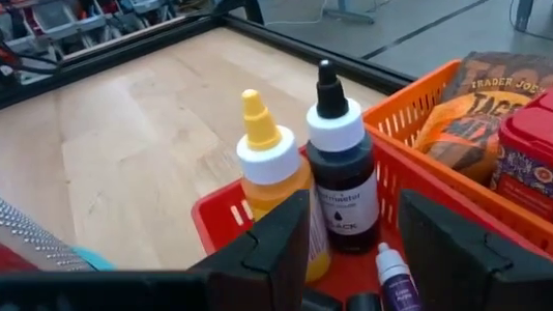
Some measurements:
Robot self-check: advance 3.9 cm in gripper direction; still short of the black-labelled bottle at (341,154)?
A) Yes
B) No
A) Yes
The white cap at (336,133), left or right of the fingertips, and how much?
0.4 cm to the left
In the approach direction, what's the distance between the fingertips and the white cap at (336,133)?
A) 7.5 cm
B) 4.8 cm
B) 4.8 cm
